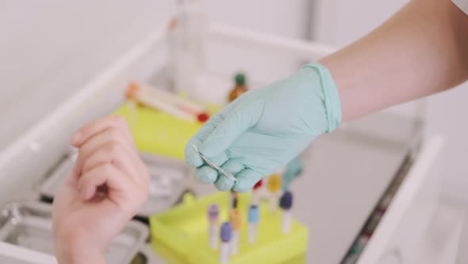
Question: Check whether the distance from the camera to the teal latex glove at pixel <266, 128> is below 20 inches.
a: No b: Yes
Answer: a

Question: Check whether the distance from the camera to the glove cuff exceeds 60 inches.
a: Yes b: No
Answer: b

Question: please estimate depth for the spot at <397, 52>
a: 13.4 inches b: 29.8 inches c: 20.0 inches d: 44.4 inches
Answer: d

Question: Depth to the spot at <63, 199>, please.
a: 43.8 inches b: 10.8 inches c: 21.8 inches
Answer: a

Question: What's the camera's distance to the spot at <153, 116>?
a: 101.4 inches b: 58.5 inches
Answer: b

Question: distance camera the spot at <457, 34>
a: 44.2 inches b: 242.0 inches c: 77.9 inches d: 137.3 inches
Answer: a

